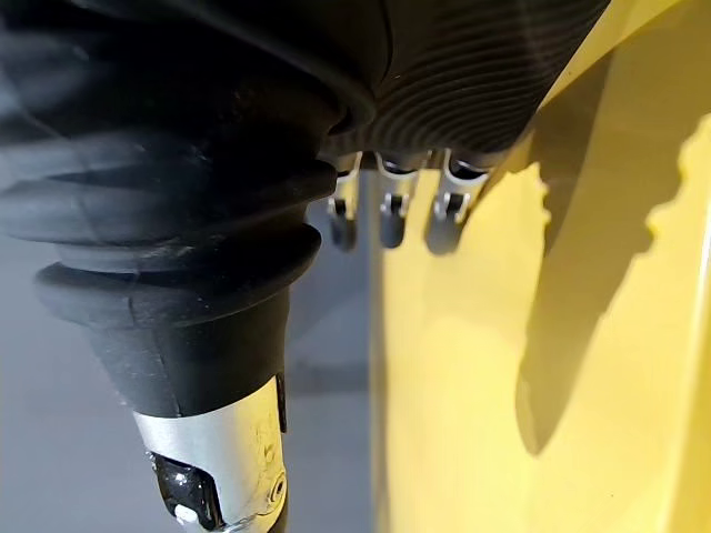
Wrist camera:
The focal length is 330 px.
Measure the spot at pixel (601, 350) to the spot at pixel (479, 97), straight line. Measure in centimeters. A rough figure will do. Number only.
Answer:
7
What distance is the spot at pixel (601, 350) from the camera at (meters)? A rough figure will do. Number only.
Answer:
0.09
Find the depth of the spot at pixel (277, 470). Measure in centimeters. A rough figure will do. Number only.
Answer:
7
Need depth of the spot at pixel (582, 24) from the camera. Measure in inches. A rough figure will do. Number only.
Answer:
2
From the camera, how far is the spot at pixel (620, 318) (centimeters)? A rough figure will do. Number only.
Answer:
8
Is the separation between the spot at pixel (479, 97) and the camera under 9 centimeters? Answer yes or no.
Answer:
Yes
